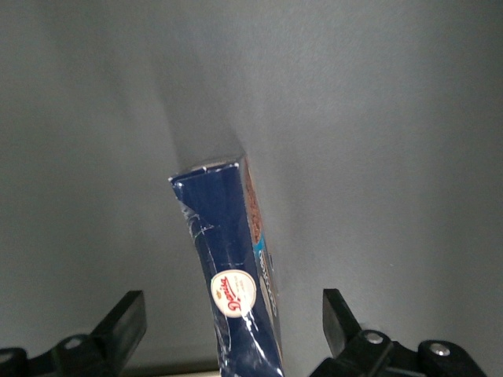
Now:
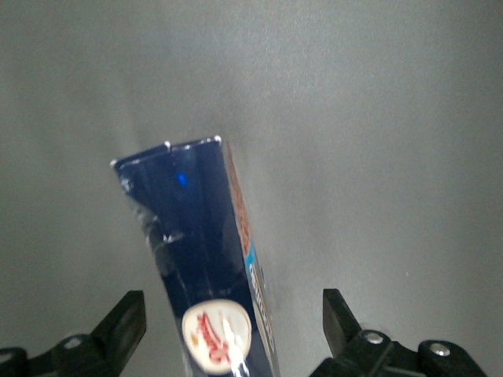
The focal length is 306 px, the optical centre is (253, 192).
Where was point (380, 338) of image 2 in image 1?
on the gripper
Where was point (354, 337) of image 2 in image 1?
on the gripper
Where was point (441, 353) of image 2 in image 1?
on the gripper
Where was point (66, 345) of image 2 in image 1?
on the gripper
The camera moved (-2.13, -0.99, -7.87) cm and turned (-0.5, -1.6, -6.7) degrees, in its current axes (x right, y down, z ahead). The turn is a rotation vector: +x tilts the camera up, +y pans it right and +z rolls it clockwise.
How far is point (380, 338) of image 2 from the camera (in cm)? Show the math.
In image 1: it moves with the camera, so can't triangulate
Depth by eye ≈ 10.1 cm
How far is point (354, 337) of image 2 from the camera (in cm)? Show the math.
In image 1: it moves with the camera, so can't triangulate
Depth by eye ≈ 10.6 cm
